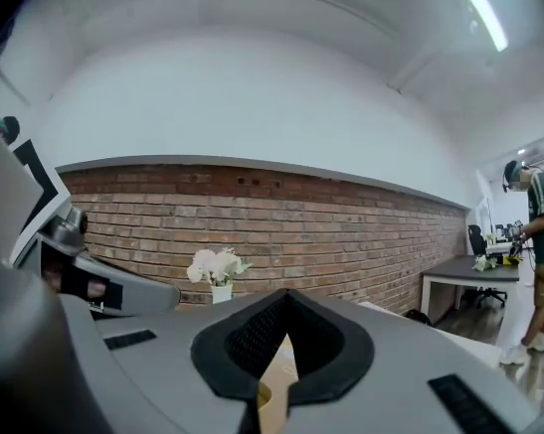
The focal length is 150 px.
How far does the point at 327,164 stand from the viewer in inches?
28.57

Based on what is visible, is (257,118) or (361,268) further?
(361,268)

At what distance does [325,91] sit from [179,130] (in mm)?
973

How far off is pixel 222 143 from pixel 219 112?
20.3 centimetres

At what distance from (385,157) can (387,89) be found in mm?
1127

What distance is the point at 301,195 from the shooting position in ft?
2.709

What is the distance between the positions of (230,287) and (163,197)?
628 mm

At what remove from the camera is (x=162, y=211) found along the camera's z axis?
0.692 m

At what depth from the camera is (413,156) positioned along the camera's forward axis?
3.006 ft

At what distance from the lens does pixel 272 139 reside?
2.285ft

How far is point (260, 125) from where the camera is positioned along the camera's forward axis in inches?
27.54

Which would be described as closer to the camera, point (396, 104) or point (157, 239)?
point (157, 239)

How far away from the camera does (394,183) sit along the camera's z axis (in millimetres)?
805

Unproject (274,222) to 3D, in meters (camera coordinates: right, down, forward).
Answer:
(0.015, 0.031, 0.775)

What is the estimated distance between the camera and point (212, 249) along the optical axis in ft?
2.306

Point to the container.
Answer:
(264, 396)

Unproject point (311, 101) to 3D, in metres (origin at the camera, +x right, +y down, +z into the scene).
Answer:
(0.237, -0.737, 0.795)
